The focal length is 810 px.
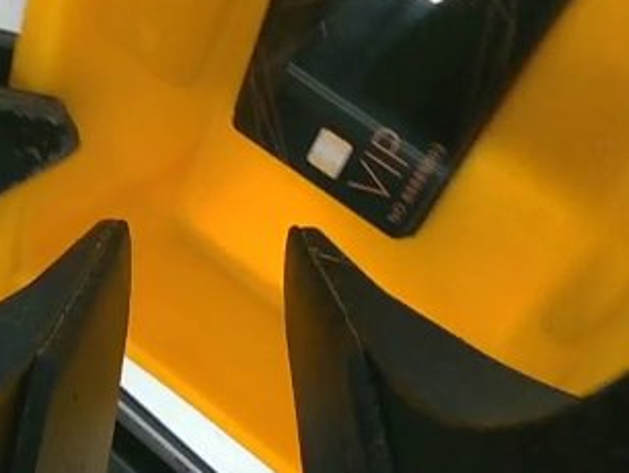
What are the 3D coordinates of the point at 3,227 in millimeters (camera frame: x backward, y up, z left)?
(-171, 2, 68)

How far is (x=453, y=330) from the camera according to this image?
219 mm

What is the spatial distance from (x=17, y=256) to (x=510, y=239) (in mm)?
115

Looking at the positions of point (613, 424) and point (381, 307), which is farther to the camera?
point (381, 307)

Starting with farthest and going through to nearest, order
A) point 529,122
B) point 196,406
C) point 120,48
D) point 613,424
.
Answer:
point 196,406, point 529,122, point 120,48, point 613,424

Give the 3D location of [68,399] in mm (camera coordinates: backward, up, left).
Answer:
(-87, -17, 26)

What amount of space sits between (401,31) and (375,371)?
11.3 cm

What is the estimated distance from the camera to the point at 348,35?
0.605 feet

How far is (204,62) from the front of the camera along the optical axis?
0.652 feet

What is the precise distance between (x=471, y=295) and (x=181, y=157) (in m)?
0.084

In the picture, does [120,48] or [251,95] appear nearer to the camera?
[120,48]

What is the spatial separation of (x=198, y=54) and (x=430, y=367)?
0.419 feet

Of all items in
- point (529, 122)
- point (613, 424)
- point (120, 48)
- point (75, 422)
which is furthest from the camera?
point (529, 122)

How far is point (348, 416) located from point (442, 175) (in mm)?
117

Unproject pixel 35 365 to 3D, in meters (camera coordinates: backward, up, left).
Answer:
(-0.081, -0.013, 0.028)

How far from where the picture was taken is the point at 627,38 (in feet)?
0.560

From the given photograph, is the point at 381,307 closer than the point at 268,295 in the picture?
Yes

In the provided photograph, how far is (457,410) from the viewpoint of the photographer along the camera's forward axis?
0.069 metres

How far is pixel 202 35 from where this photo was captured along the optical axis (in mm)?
186

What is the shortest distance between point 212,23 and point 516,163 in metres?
0.078

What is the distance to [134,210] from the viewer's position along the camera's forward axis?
21.2 cm

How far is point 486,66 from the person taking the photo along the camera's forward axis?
177mm

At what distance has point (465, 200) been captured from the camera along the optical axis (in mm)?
203
